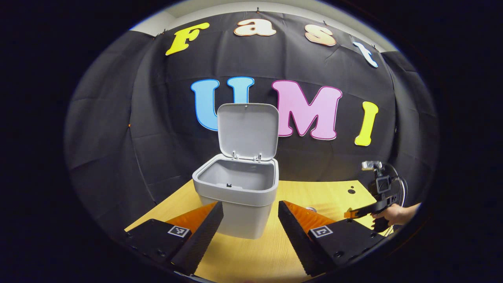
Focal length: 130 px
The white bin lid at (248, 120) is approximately 19.4 cm in width.
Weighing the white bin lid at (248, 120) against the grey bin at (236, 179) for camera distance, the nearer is the white bin lid.
